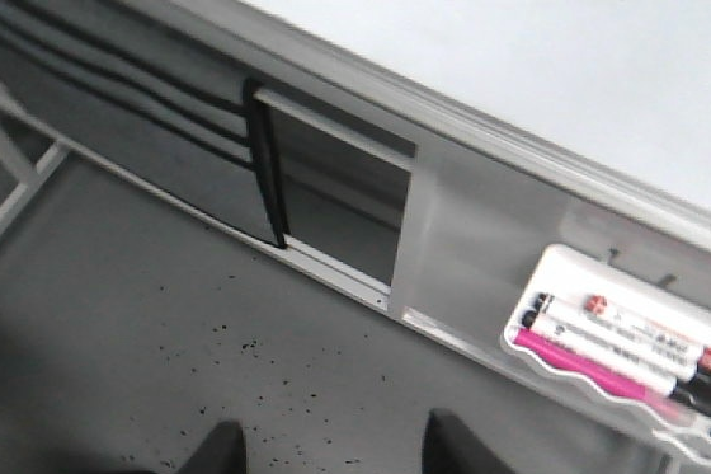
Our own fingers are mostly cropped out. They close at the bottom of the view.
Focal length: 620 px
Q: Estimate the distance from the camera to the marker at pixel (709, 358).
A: I'd estimate 0.421m.
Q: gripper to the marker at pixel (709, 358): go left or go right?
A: Hmm, right.
